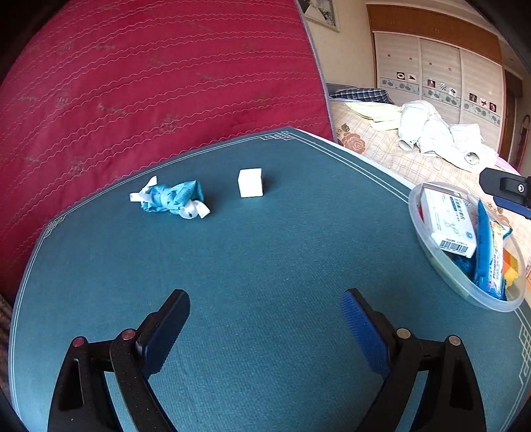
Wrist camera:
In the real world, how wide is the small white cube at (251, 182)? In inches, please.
approx. 1.3 inches

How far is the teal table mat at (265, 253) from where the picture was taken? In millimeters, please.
approx. 211 millimeters

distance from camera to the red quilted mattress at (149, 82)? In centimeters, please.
approx. 40.4 centimeters

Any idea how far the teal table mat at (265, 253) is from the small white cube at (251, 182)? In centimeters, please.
approx. 10.9 centimeters

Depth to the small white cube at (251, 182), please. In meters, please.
approx. 0.271 meters

